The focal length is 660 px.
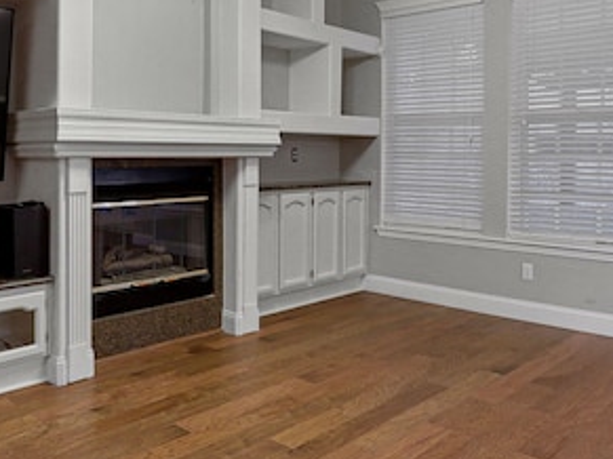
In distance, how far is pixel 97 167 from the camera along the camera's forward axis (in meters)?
3.54

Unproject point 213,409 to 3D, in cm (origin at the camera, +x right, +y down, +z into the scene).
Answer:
(-43, 80, 307)

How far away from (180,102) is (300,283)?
5.55ft

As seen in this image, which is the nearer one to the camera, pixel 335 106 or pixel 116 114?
pixel 116 114

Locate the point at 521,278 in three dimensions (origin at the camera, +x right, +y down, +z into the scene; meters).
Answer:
(1.49, 0.32, 4.90)

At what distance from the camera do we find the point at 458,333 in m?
4.48

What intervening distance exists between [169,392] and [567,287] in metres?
2.84

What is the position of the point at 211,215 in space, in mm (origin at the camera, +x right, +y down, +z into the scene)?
(-619, -95, 4236)

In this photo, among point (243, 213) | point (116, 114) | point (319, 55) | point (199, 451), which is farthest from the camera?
point (319, 55)

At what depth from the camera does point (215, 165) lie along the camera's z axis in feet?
13.9

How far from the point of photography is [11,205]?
3.15m

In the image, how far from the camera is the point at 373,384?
3.48 meters

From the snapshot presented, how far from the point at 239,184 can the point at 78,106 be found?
1.29 m

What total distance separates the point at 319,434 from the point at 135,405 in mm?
851

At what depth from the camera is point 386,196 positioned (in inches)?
221

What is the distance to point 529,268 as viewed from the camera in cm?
486

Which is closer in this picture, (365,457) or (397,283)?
(365,457)

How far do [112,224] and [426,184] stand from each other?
267cm

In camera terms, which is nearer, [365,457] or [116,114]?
[365,457]

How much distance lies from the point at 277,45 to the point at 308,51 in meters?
0.28

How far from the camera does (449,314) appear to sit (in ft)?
16.3

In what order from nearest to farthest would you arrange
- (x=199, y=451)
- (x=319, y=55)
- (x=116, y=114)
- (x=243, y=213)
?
(x=199, y=451), (x=116, y=114), (x=243, y=213), (x=319, y=55)

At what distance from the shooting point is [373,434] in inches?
114
